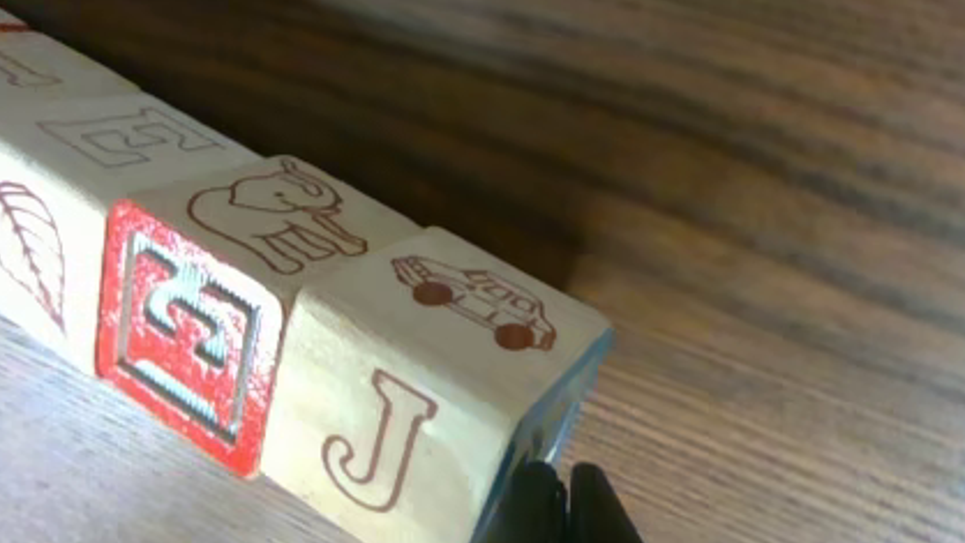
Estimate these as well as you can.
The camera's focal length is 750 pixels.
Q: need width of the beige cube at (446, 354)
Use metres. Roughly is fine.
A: 0.03
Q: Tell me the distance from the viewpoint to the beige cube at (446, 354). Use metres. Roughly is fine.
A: 0.09
